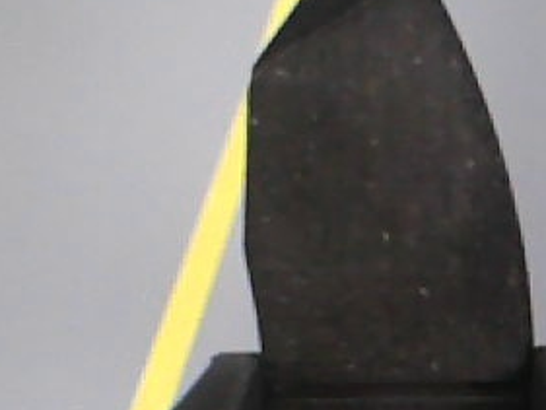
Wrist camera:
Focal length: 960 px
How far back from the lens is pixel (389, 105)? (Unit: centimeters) approximately 11.5 centimetres
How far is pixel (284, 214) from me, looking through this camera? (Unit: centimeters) approximately 11.8 centimetres
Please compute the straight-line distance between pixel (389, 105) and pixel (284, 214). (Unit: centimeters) approximately 1.8 centimetres
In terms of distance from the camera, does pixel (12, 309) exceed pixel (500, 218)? yes
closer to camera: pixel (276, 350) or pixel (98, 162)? pixel (276, 350)
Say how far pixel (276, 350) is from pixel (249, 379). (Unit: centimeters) approximately 1.1 centimetres
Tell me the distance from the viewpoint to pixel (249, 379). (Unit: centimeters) approximately 10.9 centimetres
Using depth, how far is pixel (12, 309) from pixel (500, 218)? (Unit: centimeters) approximately 142.9 centimetres
